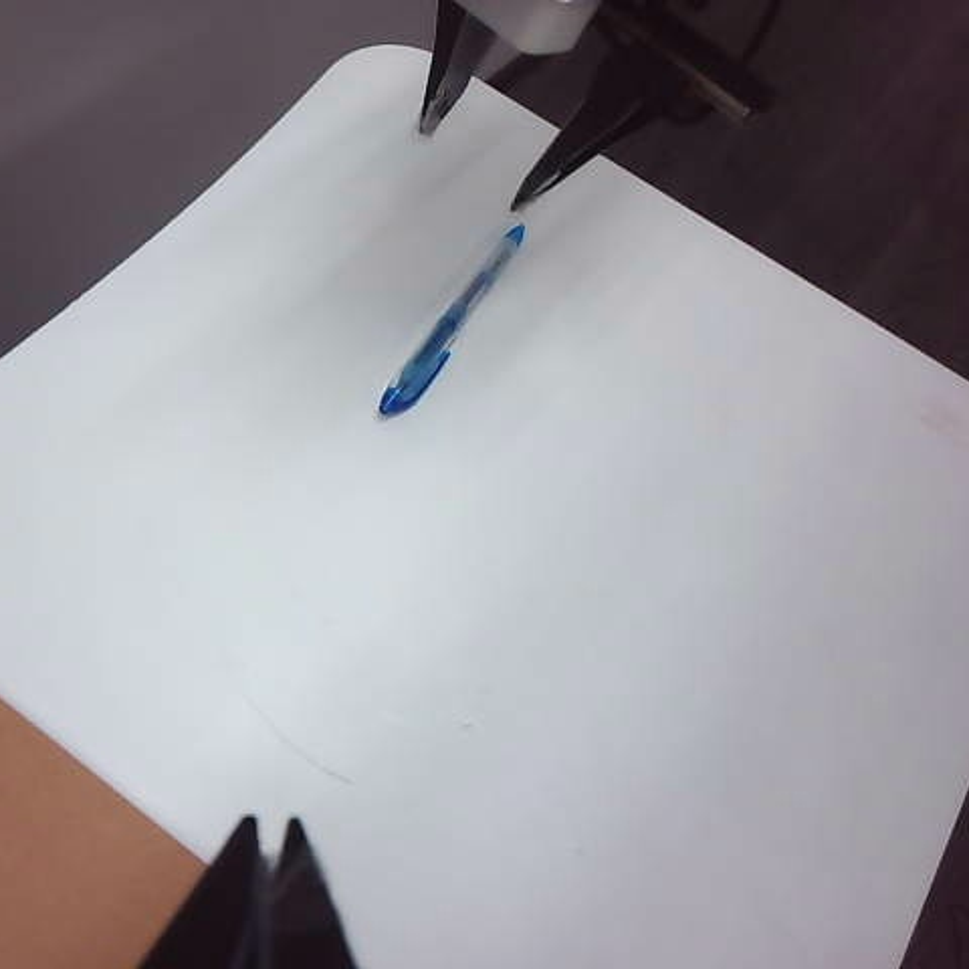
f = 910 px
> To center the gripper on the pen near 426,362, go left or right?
right
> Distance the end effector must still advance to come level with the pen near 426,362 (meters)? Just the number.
0.36
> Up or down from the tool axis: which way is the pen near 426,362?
down
